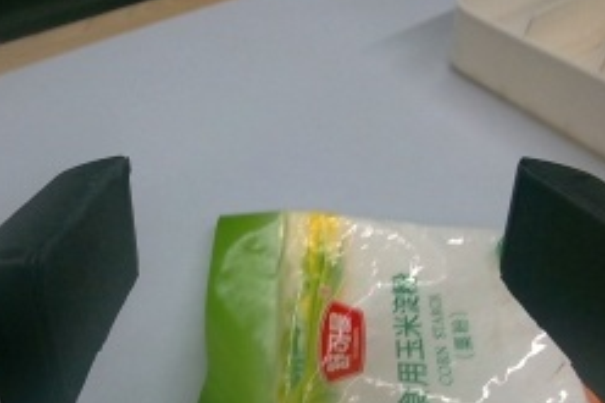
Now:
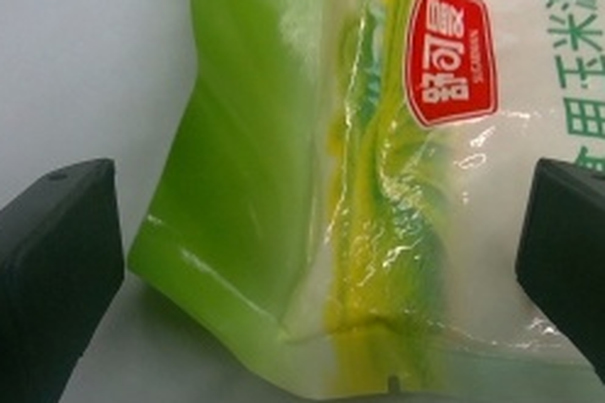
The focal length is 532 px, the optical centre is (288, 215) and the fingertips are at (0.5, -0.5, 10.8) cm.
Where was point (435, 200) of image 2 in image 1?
out of view
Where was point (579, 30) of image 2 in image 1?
[409, 324]
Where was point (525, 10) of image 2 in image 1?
[382, 315]
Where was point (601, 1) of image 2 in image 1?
[422, 306]
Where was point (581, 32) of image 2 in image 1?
[410, 326]
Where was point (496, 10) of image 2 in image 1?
[367, 316]
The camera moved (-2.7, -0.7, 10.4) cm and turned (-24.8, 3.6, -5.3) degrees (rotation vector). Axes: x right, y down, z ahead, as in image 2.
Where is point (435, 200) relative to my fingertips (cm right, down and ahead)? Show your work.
Match in image 1: out of view, so can't triangulate
Depth by eye: about 9.9 cm
Right of the camera = (x - centre x) * depth / focal length = (435 - 288) * 9.9 / 532 = 2.7 cm
Down from the camera = (y - centre y) * depth / focal length = (200 - 215) * 9.9 / 532 = -0.3 cm
Offset = (right, down, depth) - fingertips = (2.7, -0.3, 9.9) - (0.5, -0.5, 10.8) = (2.2, 0.2, -0.9) cm
Between the fingers? maybe
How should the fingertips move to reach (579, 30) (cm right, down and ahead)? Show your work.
Match in image 1: (409, 324)
Lens distortion: small
Without the rotation = (409, 324) rotated by (24.8, -3.6, 5.3) degrees = (374, 100)
Disparity in x = 374 - 579 = -205 px
Pixels from centre = 374 - 288 = 86 px
Depth = (focal length * move right - pixels from centre * move ahead) / disparity = (532 * (-2.7) - 86 * 10.4) / (-205) = (-1436.4 - 894.4) / (-205) = -2330.8 / (-205) = 11.4 cm
Right of the camera = (x - centre x) * depth / focal length = (579 - 288) * 11.4 / 532 = 6.2 cm
Down from the camera = (y - centre y) * depth / focal length = (30 - 215) * 11.4 / 532 = -4.0 cm
Offset = (right, down, depth) - fingertips = (6.2, -4.0, 11.4) - (0.5, -0.5, 10.8) = (5.7, -3.5, 0.6) cm
Between the fingers? no
